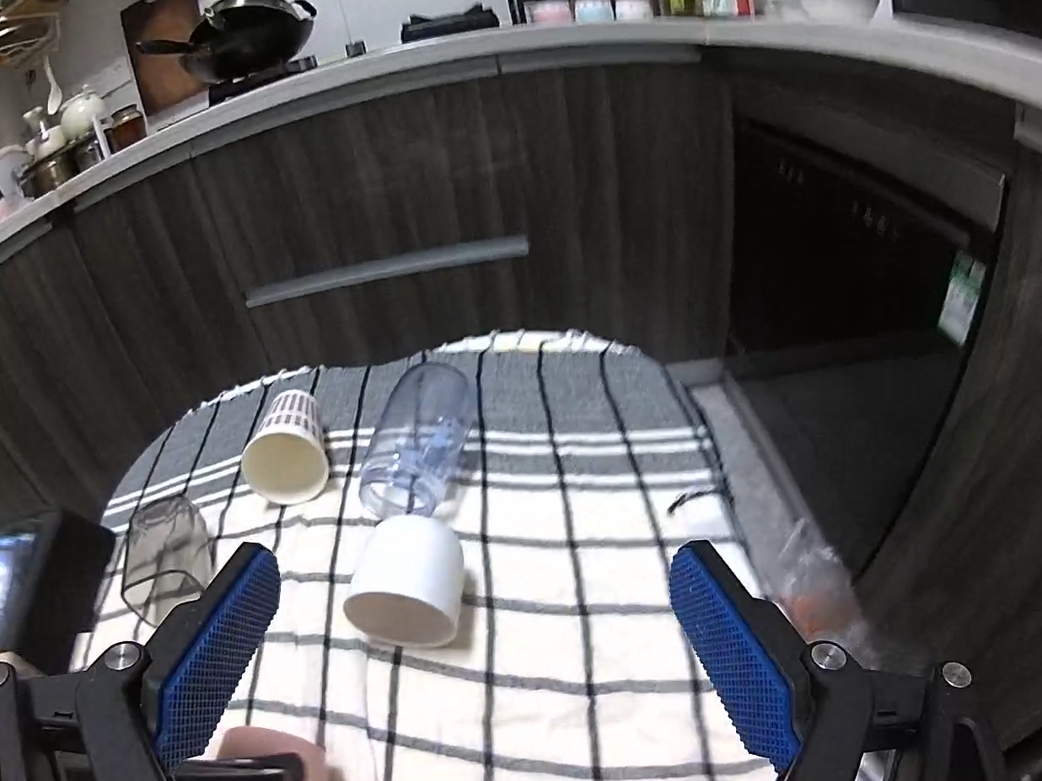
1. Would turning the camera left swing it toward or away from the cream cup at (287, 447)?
toward
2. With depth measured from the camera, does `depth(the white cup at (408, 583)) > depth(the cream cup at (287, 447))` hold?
no
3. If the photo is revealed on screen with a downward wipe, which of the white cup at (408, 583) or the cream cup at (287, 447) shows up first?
the cream cup
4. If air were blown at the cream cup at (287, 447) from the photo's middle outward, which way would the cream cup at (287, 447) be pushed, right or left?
left
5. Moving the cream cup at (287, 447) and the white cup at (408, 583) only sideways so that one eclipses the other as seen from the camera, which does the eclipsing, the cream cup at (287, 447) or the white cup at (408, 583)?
the white cup
